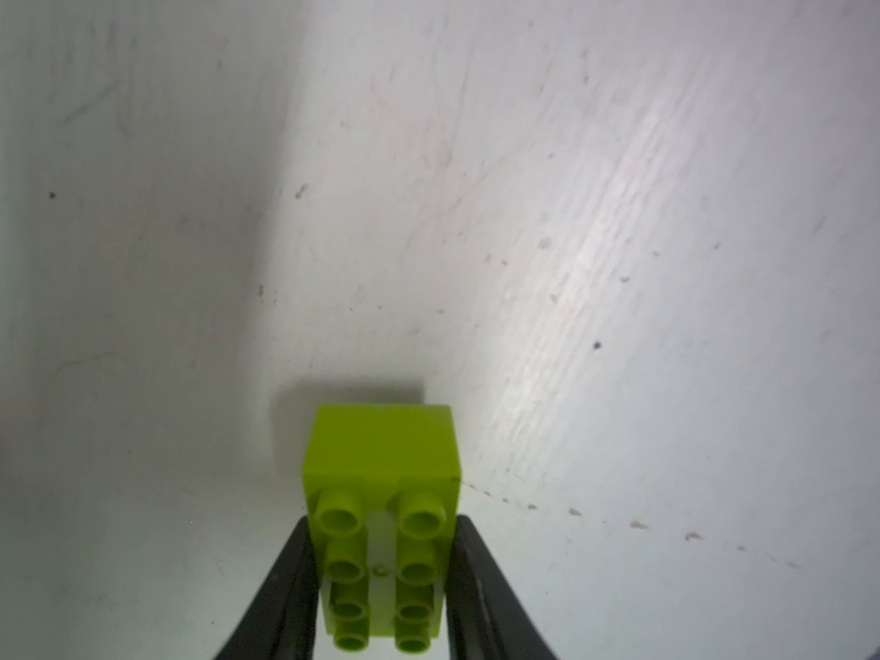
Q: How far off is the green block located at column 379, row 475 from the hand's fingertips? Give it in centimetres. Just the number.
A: 3.2
